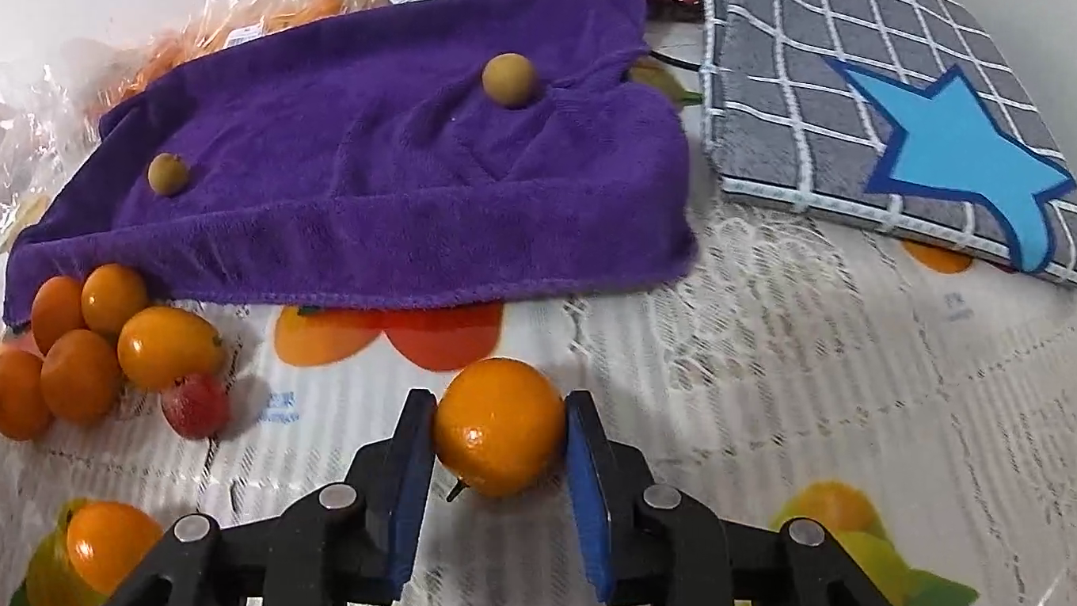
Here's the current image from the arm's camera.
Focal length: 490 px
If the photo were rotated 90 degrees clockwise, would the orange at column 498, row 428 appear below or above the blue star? above
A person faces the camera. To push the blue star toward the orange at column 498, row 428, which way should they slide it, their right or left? right
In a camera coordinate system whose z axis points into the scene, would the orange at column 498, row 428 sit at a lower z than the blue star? yes
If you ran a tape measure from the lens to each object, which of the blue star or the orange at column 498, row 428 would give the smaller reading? the orange
